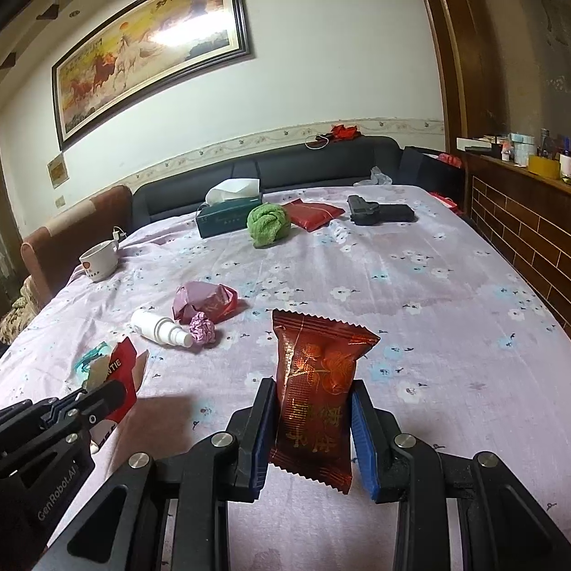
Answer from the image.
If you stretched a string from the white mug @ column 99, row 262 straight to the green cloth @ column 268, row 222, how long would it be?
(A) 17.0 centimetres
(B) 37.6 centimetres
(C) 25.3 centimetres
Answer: B
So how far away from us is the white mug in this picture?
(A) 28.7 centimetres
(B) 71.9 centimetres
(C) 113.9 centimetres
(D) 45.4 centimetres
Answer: D
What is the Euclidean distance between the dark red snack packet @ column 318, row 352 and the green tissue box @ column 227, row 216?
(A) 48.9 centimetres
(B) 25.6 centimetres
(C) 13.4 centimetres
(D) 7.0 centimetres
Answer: A
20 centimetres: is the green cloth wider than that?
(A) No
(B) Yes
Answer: A
